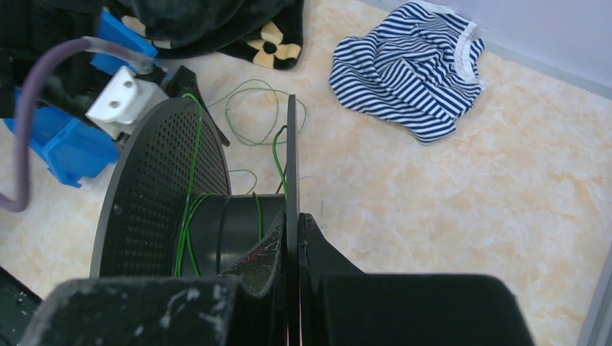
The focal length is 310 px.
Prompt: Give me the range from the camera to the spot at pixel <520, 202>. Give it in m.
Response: 0.451 m.

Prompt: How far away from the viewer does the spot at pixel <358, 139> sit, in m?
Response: Looks like 0.498 m.

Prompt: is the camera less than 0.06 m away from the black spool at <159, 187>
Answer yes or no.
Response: no

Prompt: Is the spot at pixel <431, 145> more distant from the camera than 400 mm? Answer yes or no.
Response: yes

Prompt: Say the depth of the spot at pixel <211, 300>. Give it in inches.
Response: Looks like 1.3 in.

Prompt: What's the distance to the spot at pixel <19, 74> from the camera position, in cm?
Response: Approximately 27.0 cm.

